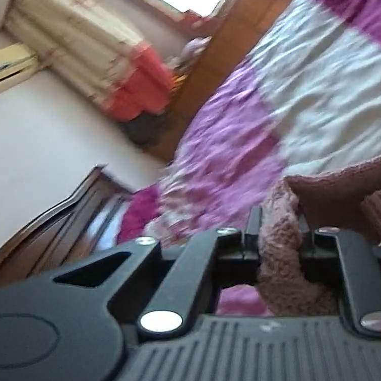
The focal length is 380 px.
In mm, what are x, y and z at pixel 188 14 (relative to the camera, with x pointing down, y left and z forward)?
(-1254, 49, 2500)

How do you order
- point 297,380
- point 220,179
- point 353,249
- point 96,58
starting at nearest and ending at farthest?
1. point 297,380
2. point 353,249
3. point 220,179
4. point 96,58

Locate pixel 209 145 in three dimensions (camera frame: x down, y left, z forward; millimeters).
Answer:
(-142, -60, 1194)

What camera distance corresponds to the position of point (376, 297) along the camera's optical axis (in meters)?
0.063

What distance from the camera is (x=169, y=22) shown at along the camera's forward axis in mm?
2564

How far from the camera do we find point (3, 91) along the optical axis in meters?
2.323

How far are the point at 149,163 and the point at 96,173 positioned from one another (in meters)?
0.517

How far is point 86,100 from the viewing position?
9.112 ft

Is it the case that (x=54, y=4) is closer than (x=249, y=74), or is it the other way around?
(x=249, y=74)

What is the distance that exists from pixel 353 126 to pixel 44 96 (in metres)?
2.522

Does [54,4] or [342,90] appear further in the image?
[54,4]

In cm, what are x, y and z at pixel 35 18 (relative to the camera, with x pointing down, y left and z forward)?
(-126.7, 129.9, 258.4)

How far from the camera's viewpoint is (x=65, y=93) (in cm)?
269.8

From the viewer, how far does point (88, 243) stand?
1.841 metres

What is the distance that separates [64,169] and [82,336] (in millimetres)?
2253

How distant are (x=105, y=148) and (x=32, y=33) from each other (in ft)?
3.840

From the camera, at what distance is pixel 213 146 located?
45.98 inches

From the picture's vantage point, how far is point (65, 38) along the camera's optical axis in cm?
256.5

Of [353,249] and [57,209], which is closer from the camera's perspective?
[353,249]

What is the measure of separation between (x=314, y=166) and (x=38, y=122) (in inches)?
86.35

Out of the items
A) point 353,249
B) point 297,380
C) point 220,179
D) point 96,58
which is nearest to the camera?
point 297,380

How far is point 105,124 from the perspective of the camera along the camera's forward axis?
2.700 metres

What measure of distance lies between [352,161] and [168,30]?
2475 mm
